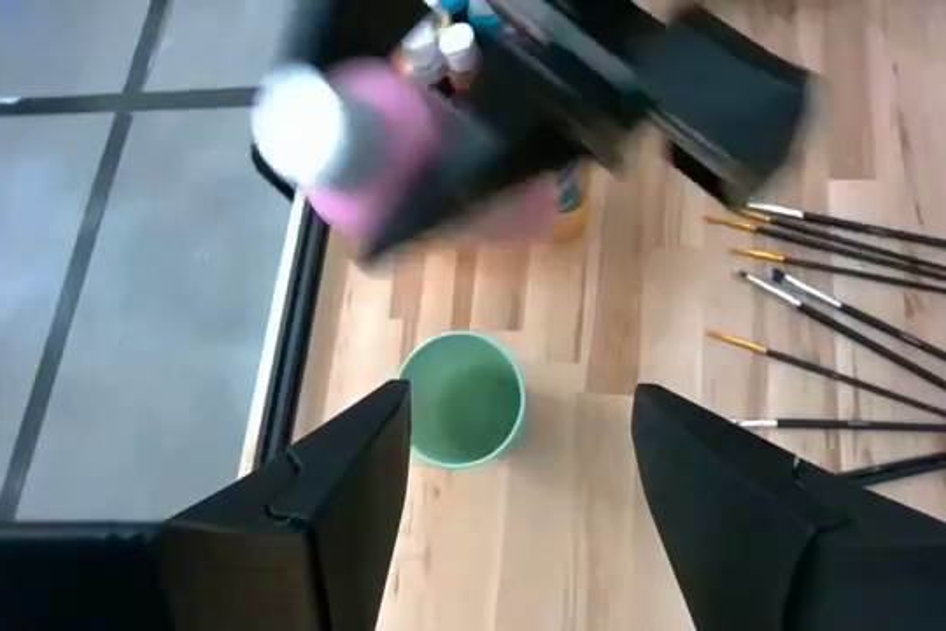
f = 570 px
What's the approach-axis offset to the brush @ (736, 340) from the fingertips?
Answer:
About 0.286 m.
Tell me the sideways distance I'd have to cover to line up with the brush @ (736, 340).
Answer:
Right by 0.180 m.
How far are the tips of the gripper jaws from the green cup?
Answer:
About 0.286 m.
